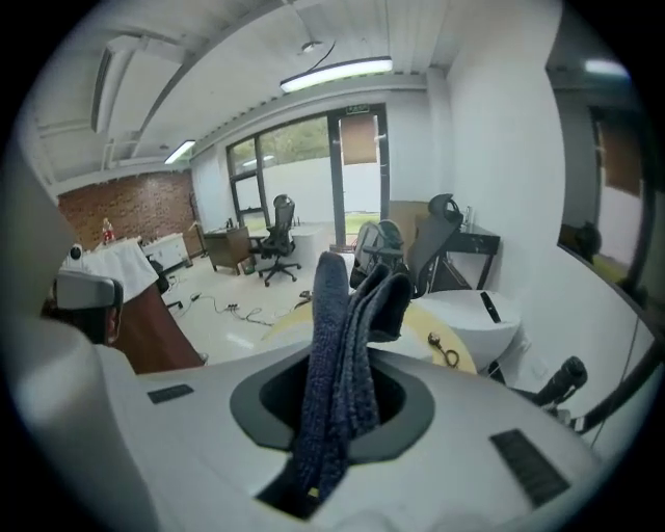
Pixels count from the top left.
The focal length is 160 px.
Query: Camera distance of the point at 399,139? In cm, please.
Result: 182
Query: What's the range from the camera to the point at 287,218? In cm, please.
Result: 200
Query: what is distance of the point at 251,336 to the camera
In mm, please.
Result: 1267
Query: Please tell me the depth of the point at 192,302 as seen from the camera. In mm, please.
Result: 1686
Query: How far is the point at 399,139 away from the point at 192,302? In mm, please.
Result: 3732
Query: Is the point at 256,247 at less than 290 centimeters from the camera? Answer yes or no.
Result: yes
